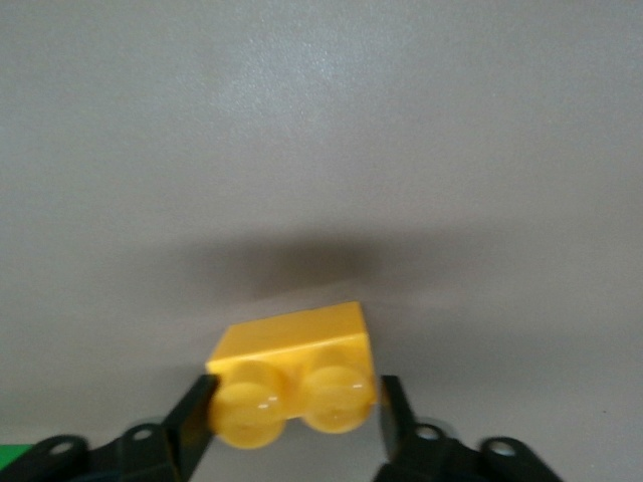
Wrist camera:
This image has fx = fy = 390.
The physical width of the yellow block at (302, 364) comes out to 2.2 inches.
